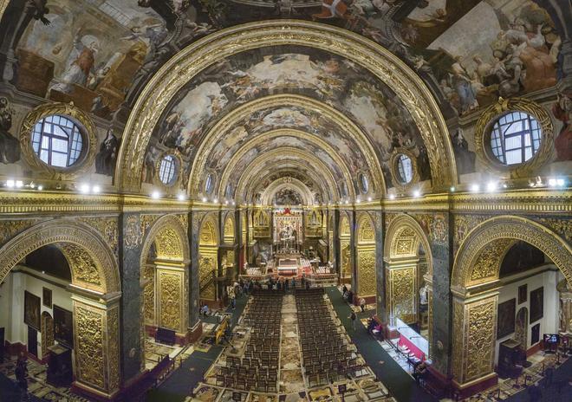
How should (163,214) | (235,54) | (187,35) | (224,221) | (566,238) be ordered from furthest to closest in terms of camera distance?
(224,221), (163,214), (235,54), (187,35), (566,238)

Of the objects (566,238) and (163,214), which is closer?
(566,238)

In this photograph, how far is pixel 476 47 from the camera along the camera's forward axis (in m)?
7.64

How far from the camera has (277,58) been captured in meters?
11.6

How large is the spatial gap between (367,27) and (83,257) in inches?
489

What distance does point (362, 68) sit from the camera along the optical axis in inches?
437

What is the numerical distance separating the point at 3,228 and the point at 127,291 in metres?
4.95

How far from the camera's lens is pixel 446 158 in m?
10.5

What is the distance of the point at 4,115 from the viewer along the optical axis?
636 cm

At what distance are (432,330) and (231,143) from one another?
54.2 feet

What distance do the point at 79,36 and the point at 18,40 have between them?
4.34 feet

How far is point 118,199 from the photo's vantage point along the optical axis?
33.4 ft

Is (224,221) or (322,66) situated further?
(224,221)

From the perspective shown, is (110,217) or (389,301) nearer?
(110,217)

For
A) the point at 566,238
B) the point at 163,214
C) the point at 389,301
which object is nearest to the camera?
the point at 566,238

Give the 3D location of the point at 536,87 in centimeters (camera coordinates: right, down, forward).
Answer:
(655, -299, 704)

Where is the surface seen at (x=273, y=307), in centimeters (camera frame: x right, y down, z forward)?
(-100, 854, 2142)

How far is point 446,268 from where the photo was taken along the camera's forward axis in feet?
35.0

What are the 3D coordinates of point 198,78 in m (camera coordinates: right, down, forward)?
(-3.68, -5.19, 11.35)

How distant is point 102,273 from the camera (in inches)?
381

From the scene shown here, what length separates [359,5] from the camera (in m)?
7.75

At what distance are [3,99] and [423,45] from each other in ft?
37.5

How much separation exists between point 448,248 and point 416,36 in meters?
7.69
